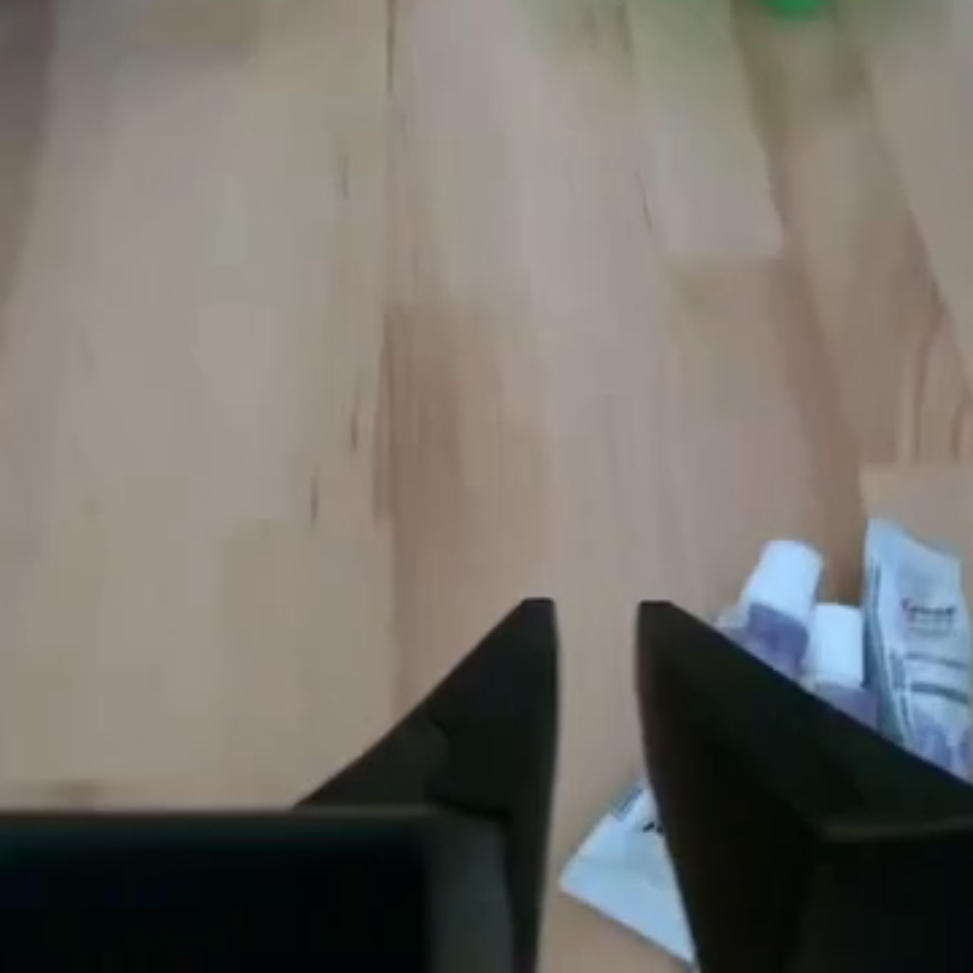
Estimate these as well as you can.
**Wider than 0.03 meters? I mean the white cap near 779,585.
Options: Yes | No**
No

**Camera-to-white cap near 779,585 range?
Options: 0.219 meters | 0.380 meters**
0.219 meters

